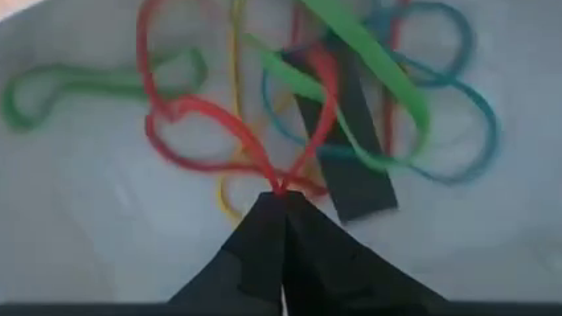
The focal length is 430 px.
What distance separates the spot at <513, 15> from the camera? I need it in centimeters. About 13.3 centimetres.
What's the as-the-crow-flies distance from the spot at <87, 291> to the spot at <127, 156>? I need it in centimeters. About 6.6 centimetres.
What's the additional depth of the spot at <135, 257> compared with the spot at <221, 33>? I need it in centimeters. About 4.0 centimetres.
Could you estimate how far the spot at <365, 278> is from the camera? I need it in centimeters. About 6.3 centimetres.
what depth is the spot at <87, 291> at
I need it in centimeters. About 17.8 centimetres.
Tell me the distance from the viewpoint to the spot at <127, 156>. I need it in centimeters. About 15.8 centimetres.
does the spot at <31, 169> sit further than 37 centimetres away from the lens No.
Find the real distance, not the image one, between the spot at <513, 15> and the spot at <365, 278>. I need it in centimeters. About 10.9 centimetres.
